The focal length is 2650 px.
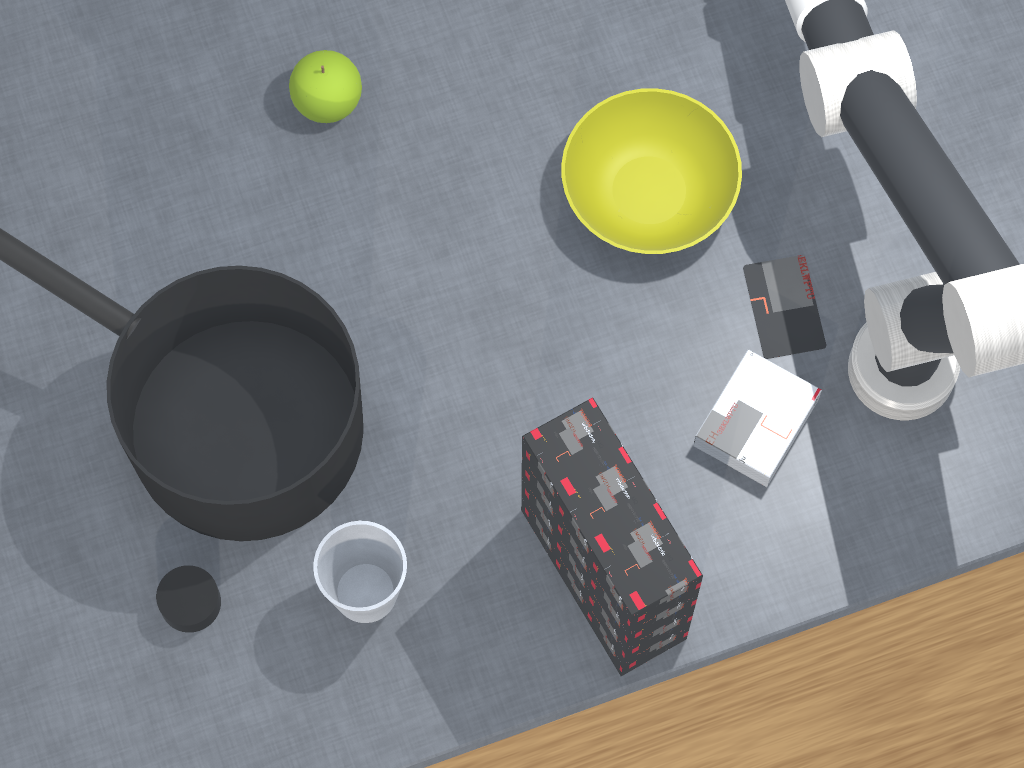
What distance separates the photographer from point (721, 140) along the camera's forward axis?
2248mm

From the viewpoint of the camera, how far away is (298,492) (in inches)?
82.00

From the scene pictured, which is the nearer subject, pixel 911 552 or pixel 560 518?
pixel 560 518

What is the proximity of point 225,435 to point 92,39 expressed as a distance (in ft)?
1.273

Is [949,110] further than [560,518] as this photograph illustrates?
Yes

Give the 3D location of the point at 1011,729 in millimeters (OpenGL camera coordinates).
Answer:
(576, -398, -3057)

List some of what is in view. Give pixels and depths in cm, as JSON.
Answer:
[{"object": "pot", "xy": [226, 394], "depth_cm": 220.7}, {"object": "cup", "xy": [361, 570], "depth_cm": 215.7}]

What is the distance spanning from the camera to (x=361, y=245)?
7.398 ft

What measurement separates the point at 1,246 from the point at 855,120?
680 millimetres

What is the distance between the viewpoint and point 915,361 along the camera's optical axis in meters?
2.086

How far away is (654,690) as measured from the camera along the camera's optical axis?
307.2cm

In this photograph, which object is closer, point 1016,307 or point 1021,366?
point 1016,307

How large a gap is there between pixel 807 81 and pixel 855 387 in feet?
0.886

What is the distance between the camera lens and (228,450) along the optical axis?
7.187 ft

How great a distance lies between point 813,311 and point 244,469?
1.624 feet

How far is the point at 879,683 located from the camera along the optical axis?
3075mm

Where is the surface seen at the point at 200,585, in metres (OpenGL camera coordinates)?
(-0.251, -0.162, -2.132)

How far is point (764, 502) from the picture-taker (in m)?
2.180
